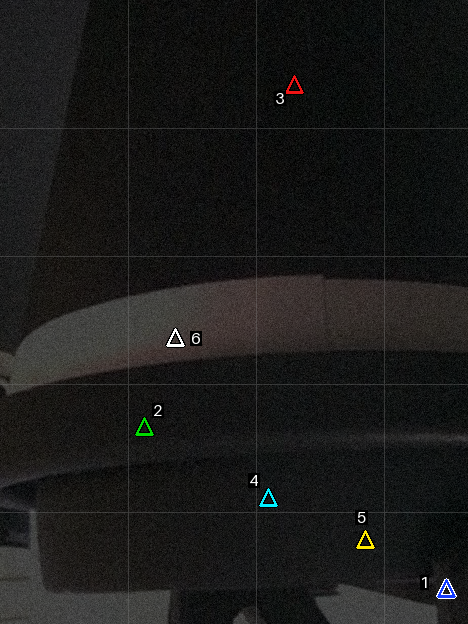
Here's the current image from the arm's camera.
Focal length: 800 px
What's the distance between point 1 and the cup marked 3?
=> Around 58 mm.
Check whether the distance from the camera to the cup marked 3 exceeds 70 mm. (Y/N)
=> Y.
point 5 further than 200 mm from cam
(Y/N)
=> N.
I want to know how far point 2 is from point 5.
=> About 24 mm, straight-line.
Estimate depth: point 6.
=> Depth: 83 mm.
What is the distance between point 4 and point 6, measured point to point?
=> They're about 19 mm apart.
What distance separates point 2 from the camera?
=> 80 mm, roughly.
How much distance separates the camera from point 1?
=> Looks like 82 mm.
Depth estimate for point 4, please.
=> Roughly 79 mm.
